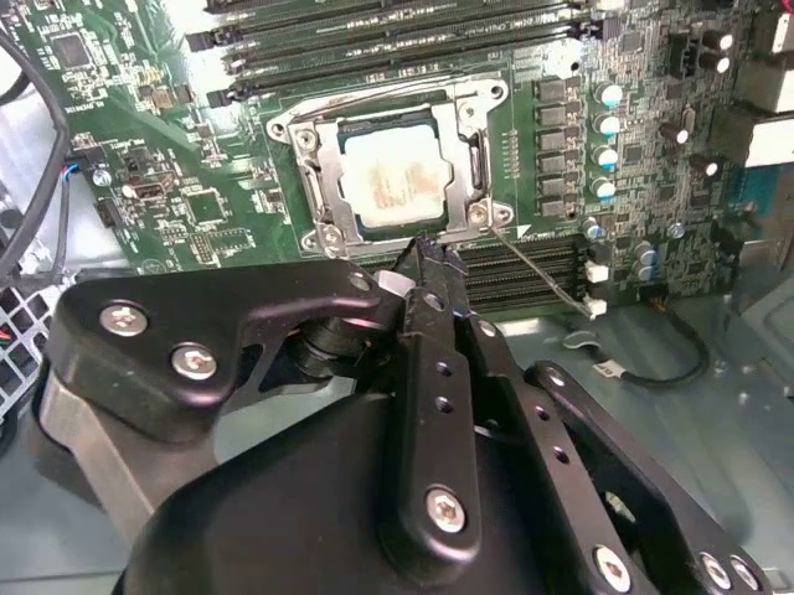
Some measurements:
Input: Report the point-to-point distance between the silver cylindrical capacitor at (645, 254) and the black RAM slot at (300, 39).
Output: Looks like 182 mm.
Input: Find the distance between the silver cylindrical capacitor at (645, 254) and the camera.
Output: I'd say 234 mm.
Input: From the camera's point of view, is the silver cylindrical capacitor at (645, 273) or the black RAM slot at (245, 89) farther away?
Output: Probably the silver cylindrical capacitor.
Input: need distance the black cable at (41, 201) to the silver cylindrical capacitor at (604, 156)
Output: They're about 231 mm apart.
